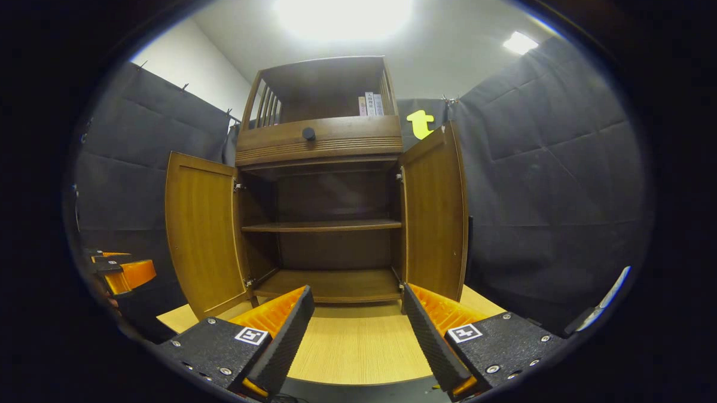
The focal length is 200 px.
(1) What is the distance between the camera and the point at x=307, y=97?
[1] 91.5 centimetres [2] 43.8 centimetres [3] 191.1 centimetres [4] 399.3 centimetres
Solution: 1
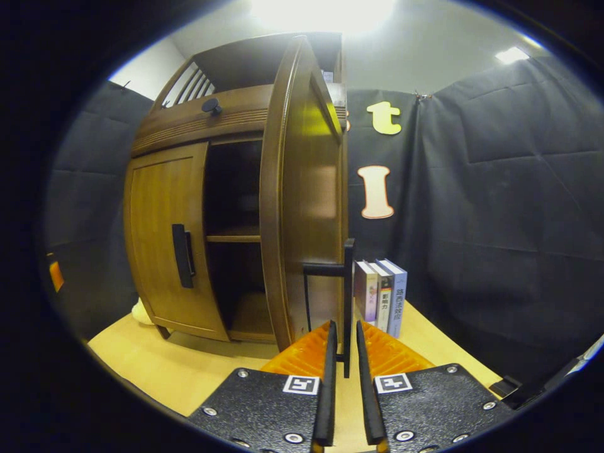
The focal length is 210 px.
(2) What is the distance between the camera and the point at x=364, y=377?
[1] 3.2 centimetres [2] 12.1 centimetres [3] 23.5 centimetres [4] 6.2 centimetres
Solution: 4
